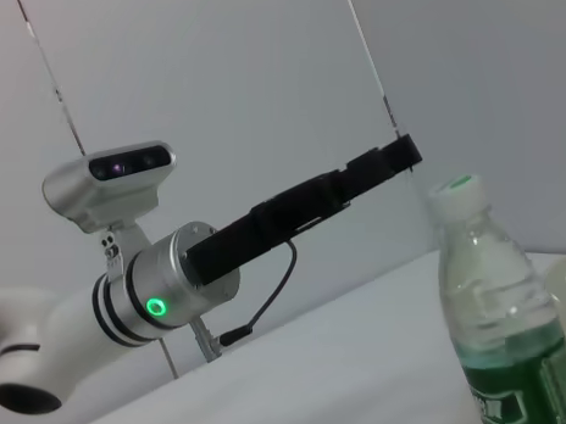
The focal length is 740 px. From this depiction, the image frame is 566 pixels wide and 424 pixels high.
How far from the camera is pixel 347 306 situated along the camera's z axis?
93.0cm

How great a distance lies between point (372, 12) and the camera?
3.142ft

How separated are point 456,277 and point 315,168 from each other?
1.954 ft

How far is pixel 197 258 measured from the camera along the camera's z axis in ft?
1.566

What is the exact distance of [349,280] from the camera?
3.272 feet

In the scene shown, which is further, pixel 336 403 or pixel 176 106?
pixel 176 106

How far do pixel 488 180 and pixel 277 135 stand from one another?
0.917 ft

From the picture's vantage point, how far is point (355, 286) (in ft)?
3.287

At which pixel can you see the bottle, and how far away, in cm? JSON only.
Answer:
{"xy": [514, 357], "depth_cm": 38.6}

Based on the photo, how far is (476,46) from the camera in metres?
0.798

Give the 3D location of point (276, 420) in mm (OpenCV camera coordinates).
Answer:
(-5, 183, 658)

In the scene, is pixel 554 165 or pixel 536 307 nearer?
pixel 536 307

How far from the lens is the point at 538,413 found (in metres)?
0.388

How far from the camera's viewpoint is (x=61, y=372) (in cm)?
53.2

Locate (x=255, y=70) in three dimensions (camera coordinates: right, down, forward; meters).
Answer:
(-0.036, -0.186, 0.963)

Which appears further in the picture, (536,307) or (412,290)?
(412,290)

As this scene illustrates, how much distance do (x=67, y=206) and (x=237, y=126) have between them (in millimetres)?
467

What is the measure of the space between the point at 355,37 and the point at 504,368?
691 mm
